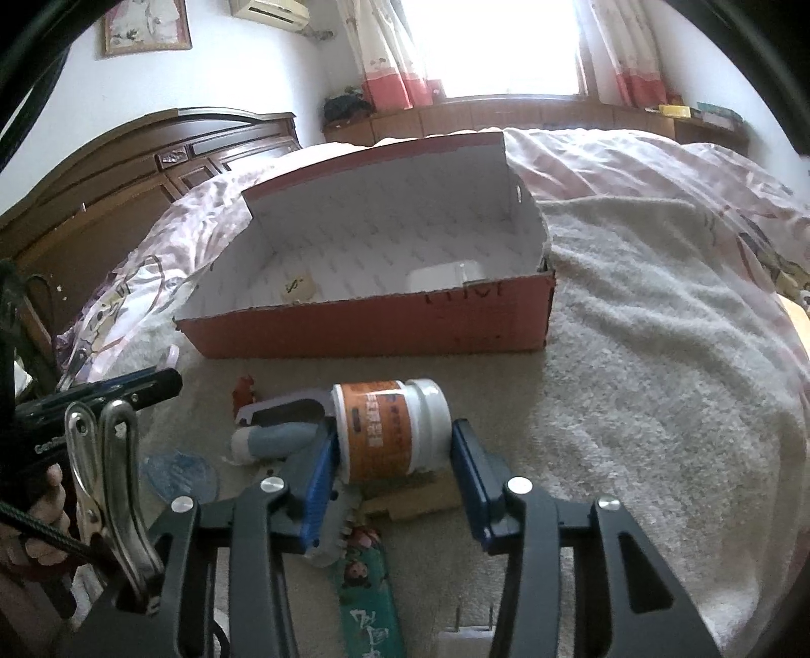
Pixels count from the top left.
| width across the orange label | 2 centimeters |
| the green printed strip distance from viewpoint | 9 centimeters |
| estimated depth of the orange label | 11 centimeters |
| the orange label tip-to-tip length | 4 centimeters |
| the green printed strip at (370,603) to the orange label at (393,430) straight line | 7 centimeters |
